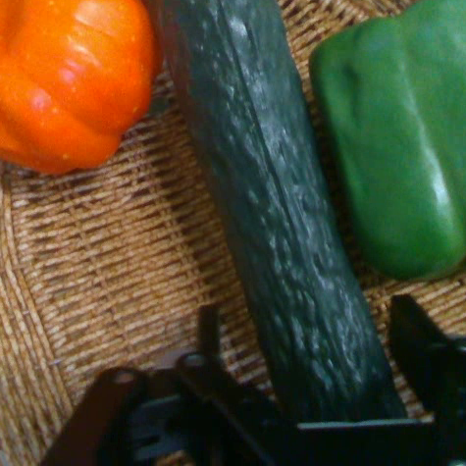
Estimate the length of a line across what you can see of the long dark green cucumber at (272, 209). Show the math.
Physical size ≈ 3.2 cm
Edge pixels: (225, 224), (327, 192)
Size in the image = √((327 − 225)² + (224 − 192)²) = 107 px
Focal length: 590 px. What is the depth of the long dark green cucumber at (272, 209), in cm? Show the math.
Depth = focal length × physical size / size in the image = 590 × 3.2 / 107 = 17.6 cm
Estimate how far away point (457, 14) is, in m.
0.165
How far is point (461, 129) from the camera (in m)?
0.162
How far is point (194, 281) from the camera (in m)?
0.222
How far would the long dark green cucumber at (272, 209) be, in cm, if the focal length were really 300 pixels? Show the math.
Depth = focal length × physical size / size in the image = 300 × 3.2 / 107 = 9.0 cm
